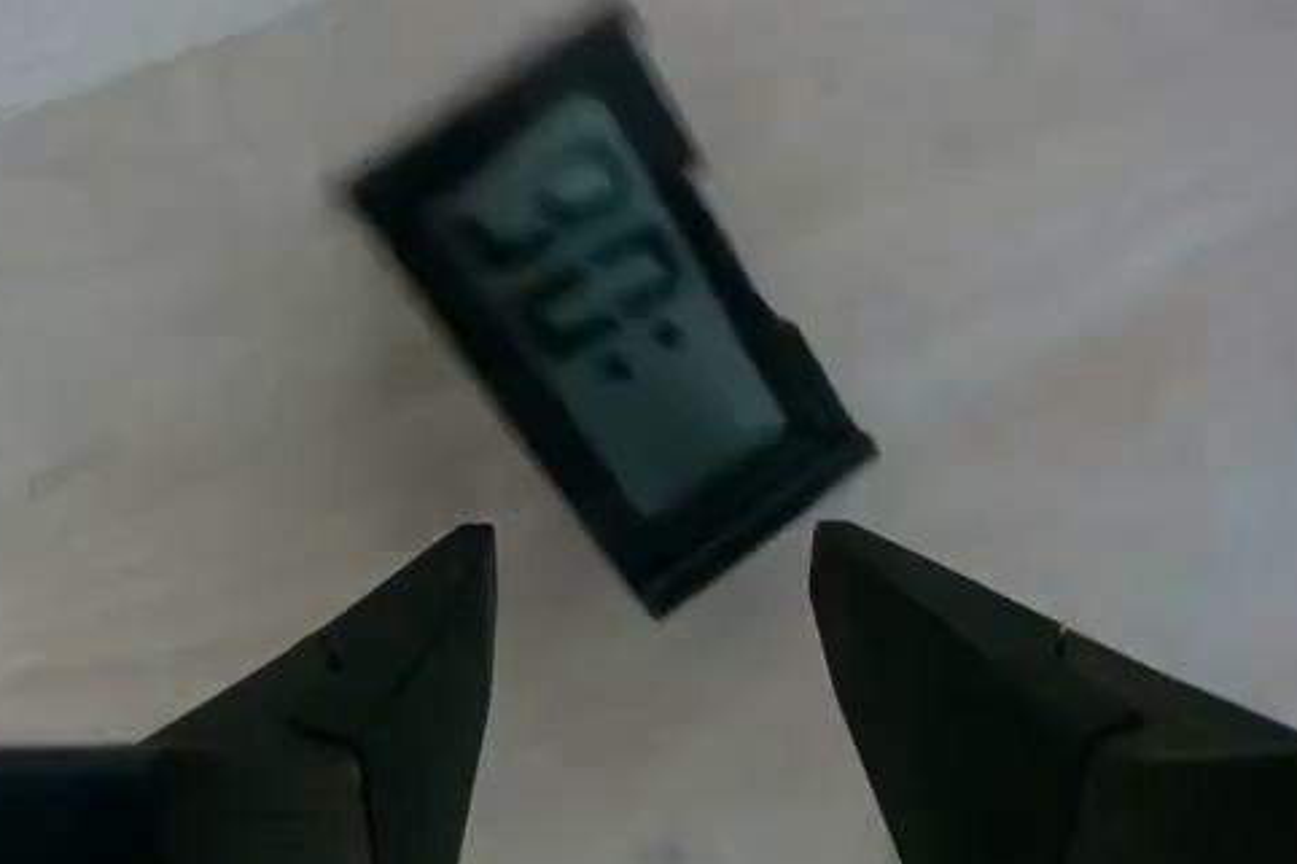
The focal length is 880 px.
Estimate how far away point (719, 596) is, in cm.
12.2
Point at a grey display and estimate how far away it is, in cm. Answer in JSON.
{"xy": [552, 227], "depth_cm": 8.9}
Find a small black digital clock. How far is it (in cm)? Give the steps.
Position in the image: (660, 388)
Endpoints: (484, 95), (783, 523)
Size in the image = √((783 − 484)² + (523 − 95)²) = 522 px
Physical size ≈ 5.9 cm
Depth = focal length × physical size ÷ size in the image = 880 × 5.9 ÷ 522 = 9.9 cm
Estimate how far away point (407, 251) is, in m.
0.09
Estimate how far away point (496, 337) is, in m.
0.09
